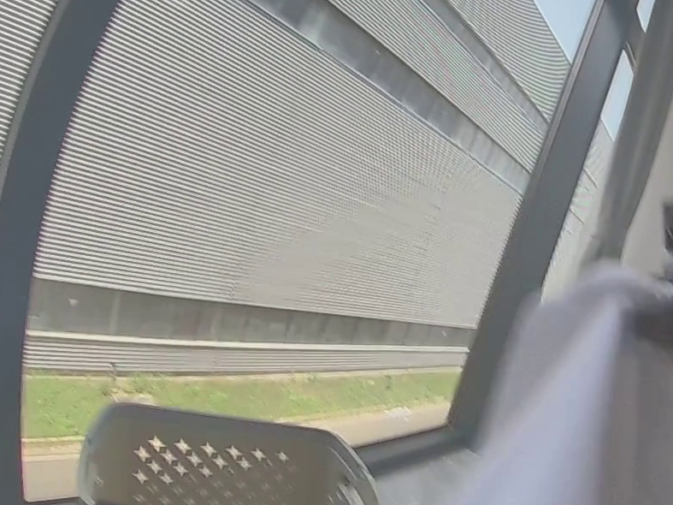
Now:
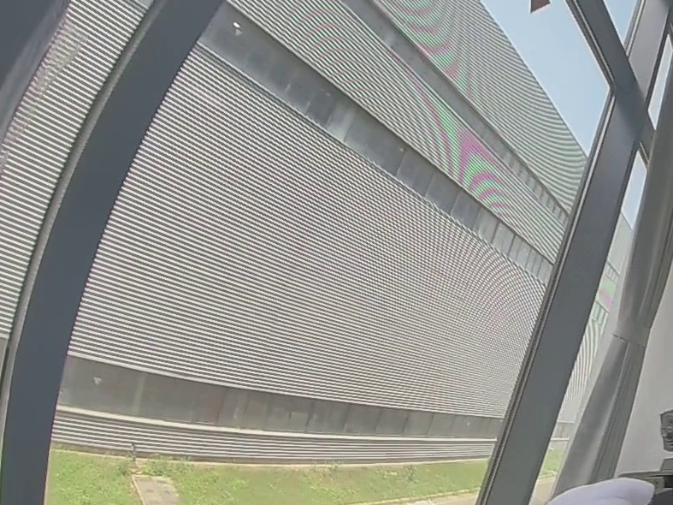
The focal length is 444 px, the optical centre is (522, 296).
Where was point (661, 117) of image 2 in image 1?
[651, 21]
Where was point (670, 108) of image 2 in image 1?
[661, 12]
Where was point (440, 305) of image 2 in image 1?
[418, 211]
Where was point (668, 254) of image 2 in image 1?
[650, 167]
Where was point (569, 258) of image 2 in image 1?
[546, 167]
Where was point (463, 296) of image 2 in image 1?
[442, 202]
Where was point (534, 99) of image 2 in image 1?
[515, 1]
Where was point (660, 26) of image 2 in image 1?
out of view
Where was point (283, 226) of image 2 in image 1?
[254, 128]
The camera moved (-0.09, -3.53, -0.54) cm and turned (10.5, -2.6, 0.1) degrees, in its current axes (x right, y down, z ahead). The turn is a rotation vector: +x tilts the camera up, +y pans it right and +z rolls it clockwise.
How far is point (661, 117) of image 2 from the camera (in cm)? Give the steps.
In image 1: (651, 21)
Lens distortion: too large to triangulate
Estimated depth ≈ 203.4 cm
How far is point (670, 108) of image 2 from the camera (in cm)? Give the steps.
In image 1: (661, 12)
Lens distortion: too large to triangulate
Estimated depth ≈ 201.9 cm
